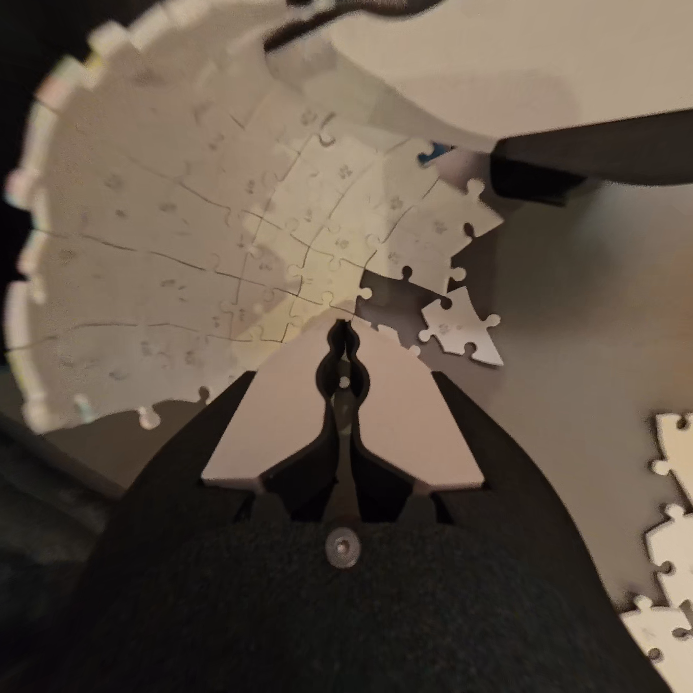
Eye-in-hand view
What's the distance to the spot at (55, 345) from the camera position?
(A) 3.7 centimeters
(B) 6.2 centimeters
(B)
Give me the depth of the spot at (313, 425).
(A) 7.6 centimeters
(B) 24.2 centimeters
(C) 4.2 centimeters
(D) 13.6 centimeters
(A)
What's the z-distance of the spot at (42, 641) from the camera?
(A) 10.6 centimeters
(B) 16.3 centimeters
(B)
